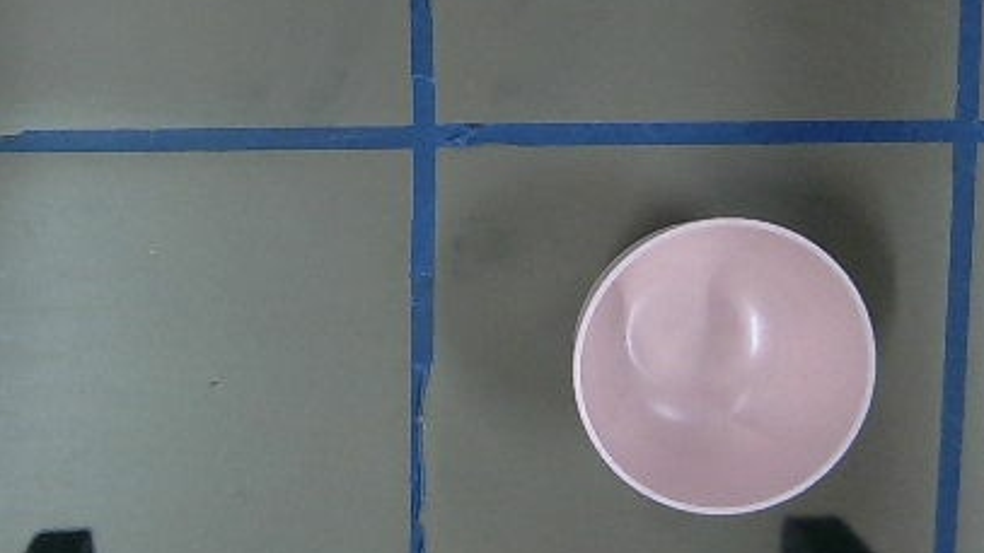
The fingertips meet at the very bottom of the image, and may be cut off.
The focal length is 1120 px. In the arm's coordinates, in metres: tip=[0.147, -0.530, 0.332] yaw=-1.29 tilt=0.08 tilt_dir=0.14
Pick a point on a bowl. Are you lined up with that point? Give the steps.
Bowl: pixel (726, 361)
Spot straight below the gripper: (376, 256)
Offset right in the picture: about 0.151 m
Offset up in the picture: about -0.050 m
Picture right, in the arm's axes = (cos(yaw), sin(yaw)) = (cos(-1.29), sin(-1.29)) = (0.277, -0.961)
Picture up, in the arm's axes = (-sin(yaw), cos(yaw)) = (0.961, 0.277)
Move = offset right * picture right + offset up * picture up = 0.151 * (0.277, -0.961) + (-0.050) * (0.961, 0.277) = (-0.006, -0.159) m
Target = tip + move = (0.147, -0.530) + (-0.006, -0.159) = (0.141, -0.689) m
Length of the move = sqrt((-0.006)^2 + (-0.159)^2) = 0.159 m
Lined up (within 0.02 m)? 0.159 >= 0.02, so no
